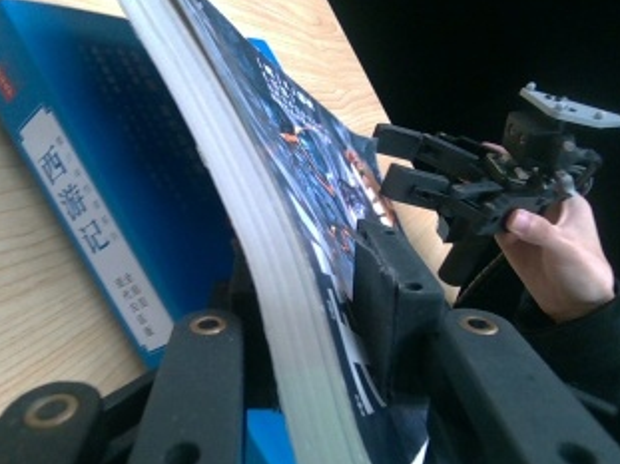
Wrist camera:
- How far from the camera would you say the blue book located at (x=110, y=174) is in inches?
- The camera depth at the blue book located at (x=110, y=174) is 5 inches.
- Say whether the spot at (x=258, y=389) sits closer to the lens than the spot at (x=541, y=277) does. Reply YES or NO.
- YES
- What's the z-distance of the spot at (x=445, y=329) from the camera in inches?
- The spot at (x=445, y=329) sits 3 inches from the camera.
